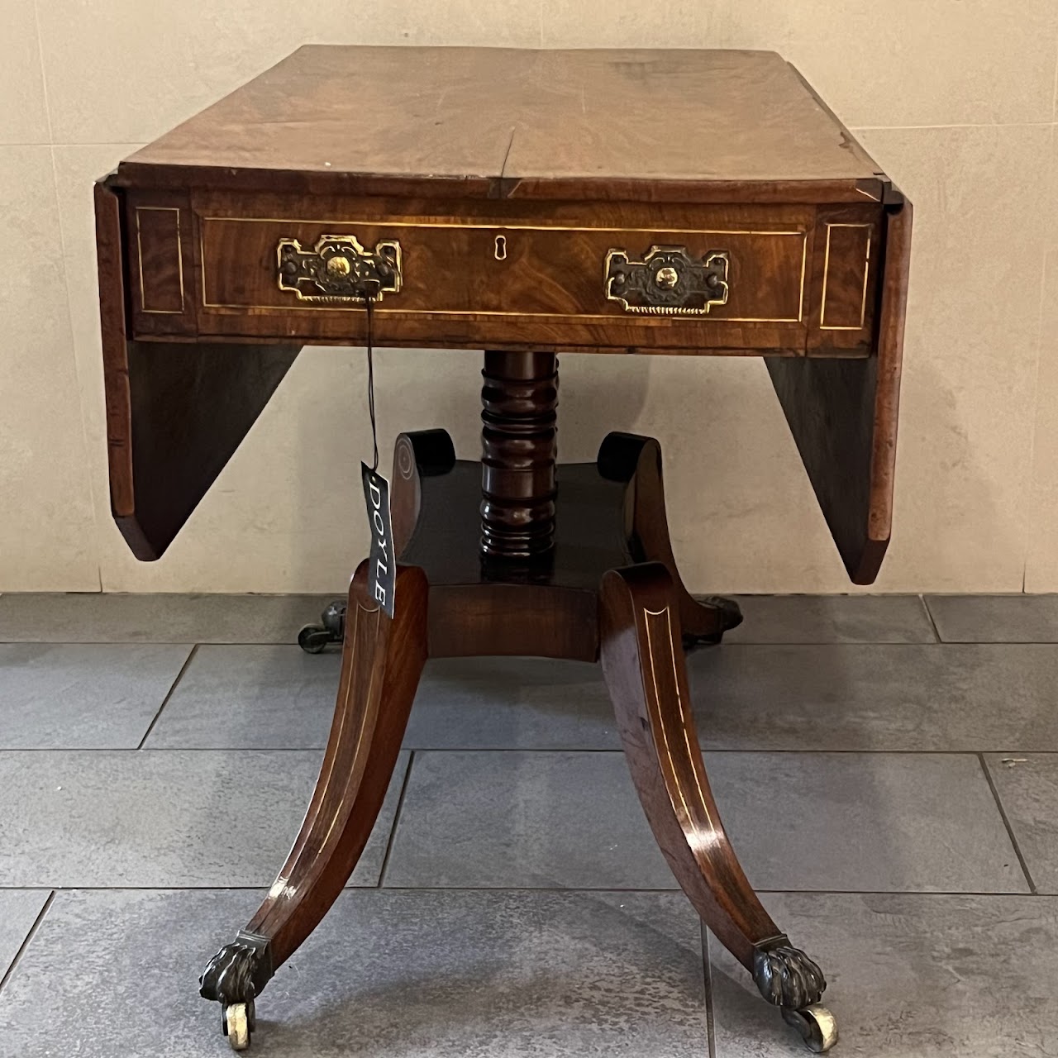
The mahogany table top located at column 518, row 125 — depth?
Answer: Maybe 1824 millimeters.
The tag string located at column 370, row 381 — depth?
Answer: Maybe 1664 millimeters.
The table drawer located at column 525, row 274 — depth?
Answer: Maybe 1644 millimeters.
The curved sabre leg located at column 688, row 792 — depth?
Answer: Maybe 1897 millimeters.
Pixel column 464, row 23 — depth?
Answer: Maybe 2428 millimeters.
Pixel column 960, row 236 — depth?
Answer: Maybe 2480 millimeters.
